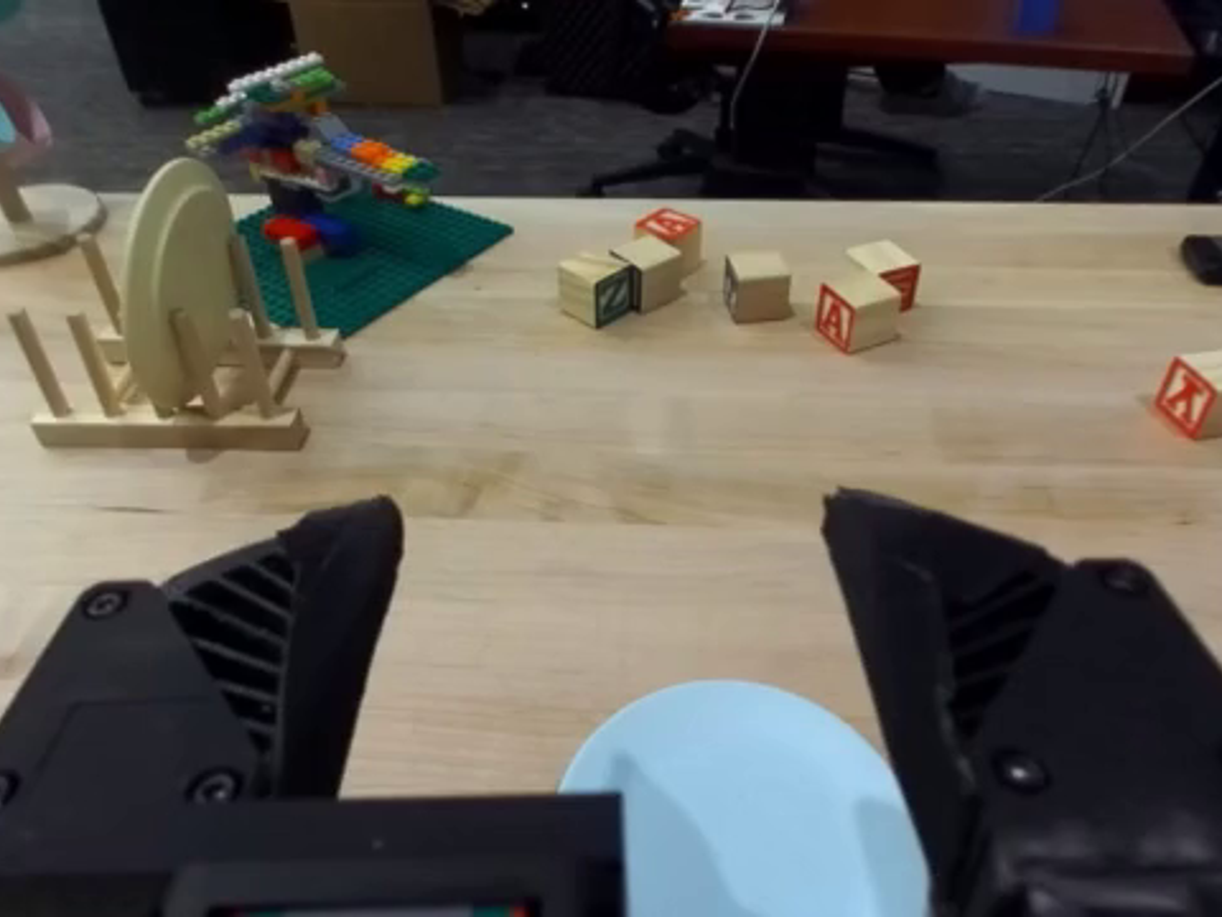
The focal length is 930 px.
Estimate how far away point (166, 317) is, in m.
0.396
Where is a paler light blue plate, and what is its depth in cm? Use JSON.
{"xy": [767, 824], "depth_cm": 29.1}
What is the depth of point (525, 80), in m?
3.317
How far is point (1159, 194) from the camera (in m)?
2.419
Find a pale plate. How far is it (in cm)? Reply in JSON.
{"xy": [179, 268], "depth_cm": 40.4}
